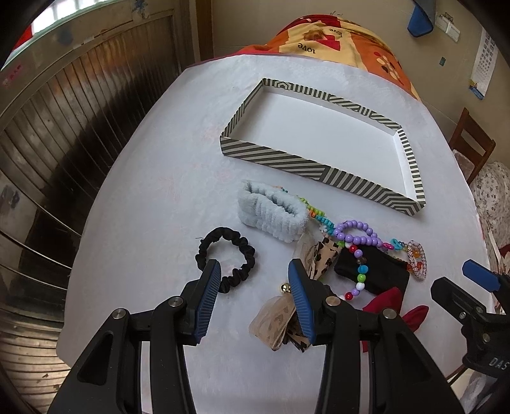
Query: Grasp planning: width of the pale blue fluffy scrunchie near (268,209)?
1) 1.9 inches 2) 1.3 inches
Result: 1
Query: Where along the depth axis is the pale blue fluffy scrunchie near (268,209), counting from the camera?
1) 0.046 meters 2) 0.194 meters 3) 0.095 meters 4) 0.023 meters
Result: 2
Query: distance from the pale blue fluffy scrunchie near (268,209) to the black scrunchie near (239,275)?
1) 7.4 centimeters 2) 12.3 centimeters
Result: 1
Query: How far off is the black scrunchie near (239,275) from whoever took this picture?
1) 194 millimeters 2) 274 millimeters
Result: 1
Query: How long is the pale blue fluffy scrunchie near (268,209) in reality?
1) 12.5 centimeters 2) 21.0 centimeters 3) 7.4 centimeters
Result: 3
